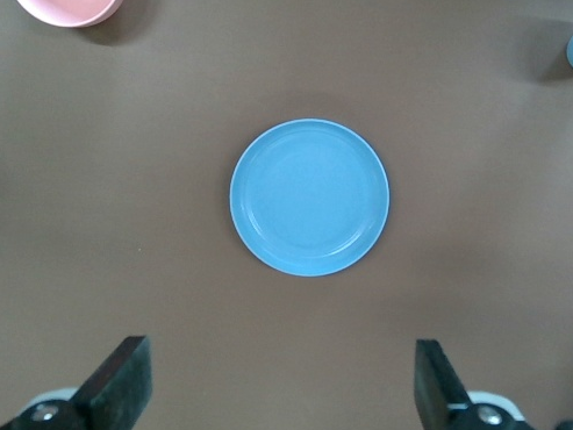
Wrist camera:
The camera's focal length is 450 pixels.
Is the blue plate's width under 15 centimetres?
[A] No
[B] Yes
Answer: A
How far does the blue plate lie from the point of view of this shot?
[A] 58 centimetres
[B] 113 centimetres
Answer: A
